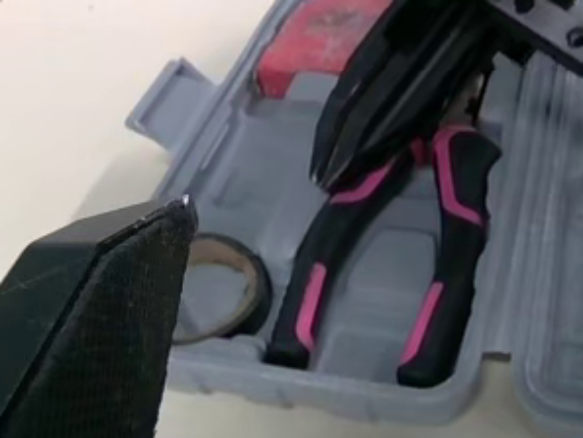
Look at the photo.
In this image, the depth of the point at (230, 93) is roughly 31.1 cm.
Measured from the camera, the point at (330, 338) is 23.5 cm away.
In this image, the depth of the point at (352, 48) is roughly 30.9 cm.
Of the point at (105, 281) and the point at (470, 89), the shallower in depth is the point at (105, 281).
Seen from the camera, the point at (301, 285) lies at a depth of 24.1 cm.
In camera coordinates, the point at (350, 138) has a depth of 25.2 cm.
